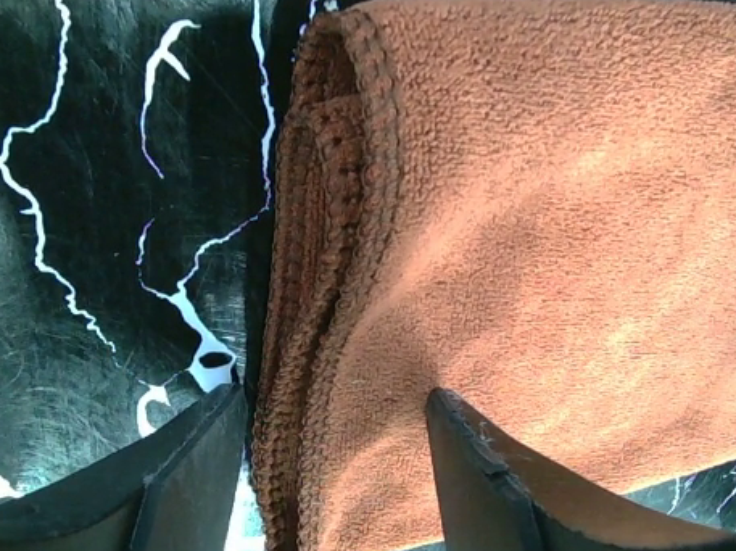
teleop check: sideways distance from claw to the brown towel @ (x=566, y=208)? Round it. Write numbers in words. five centimetres right
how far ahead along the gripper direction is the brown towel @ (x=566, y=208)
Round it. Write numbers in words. two centimetres
